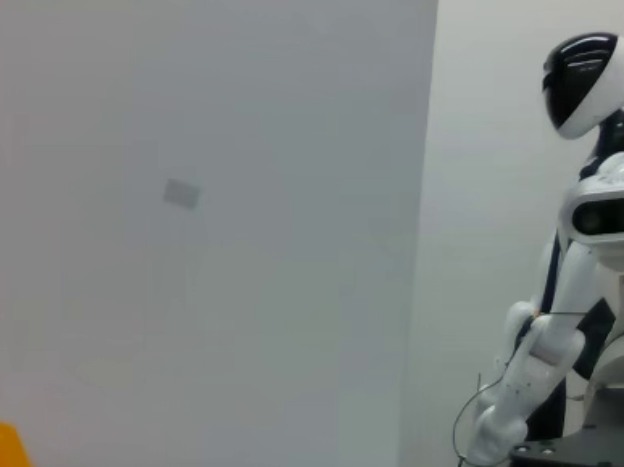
Question: Looking at this photo, is the spot at pixel (544, 24) farther from the camera than the spot at pixel (94, 18)? Return a boolean.
Answer: true

Question: The spot at pixel (555, 0): more than 10 ft from the lens or not? Return a boolean.
Answer: false

Question: Find the distance between the spot at pixel (447, 239) and the camera. Reply in plain English.
Answer: The z-distance from the camera to the spot at pixel (447, 239) is 8.2 ft.

Question: What's the camera depth reading for the spot at pixel (445, 255)? Reply in plain English.
Answer: From the viewpoint of this photo, the spot at pixel (445, 255) is 8.2 ft away.

Question: How far into the scene is the spot at pixel (439, 388), counting from the camera? Reply in plain English.
Answer: From where the picture was taken, the spot at pixel (439, 388) is about 8.2 ft away.

